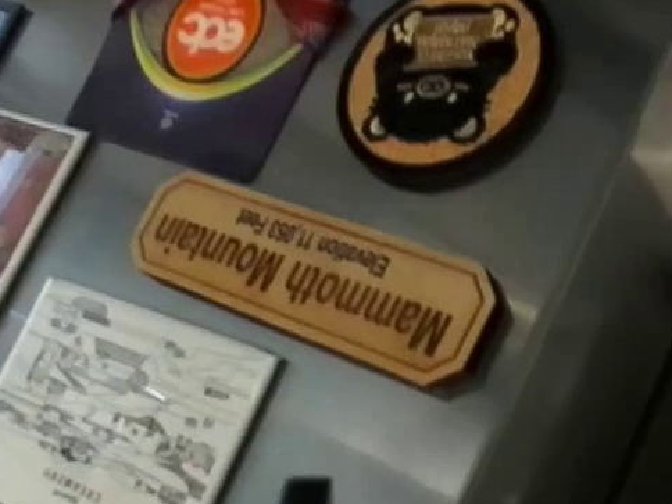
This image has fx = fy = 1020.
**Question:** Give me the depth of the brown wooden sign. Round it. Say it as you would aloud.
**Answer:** Ten inches

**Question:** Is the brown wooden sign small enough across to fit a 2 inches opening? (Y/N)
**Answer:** Y

